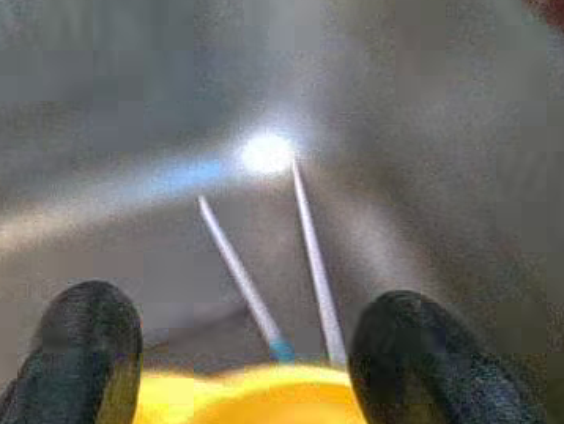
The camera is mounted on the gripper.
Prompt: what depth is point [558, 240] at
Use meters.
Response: ~0.217 m

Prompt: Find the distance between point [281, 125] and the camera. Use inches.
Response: ~12.4 in

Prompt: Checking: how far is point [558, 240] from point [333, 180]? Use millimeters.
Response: ~125 mm

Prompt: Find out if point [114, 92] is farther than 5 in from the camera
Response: yes

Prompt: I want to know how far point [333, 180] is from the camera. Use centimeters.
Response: ~32.0 cm

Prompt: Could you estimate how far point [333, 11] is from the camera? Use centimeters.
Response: ~26.9 cm

